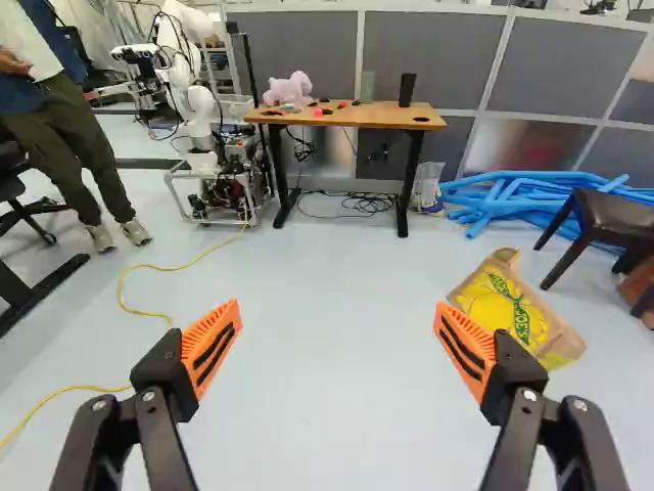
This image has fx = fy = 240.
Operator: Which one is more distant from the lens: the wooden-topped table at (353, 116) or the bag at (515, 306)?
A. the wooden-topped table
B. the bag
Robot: A
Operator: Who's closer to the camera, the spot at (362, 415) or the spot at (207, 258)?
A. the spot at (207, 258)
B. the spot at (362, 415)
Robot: B
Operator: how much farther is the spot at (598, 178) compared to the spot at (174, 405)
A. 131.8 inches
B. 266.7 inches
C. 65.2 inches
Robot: C
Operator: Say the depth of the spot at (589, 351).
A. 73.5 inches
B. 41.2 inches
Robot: B
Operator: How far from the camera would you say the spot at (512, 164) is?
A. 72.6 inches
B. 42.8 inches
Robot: A
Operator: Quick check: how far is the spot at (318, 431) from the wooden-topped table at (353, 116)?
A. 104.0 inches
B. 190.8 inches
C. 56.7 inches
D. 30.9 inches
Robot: C
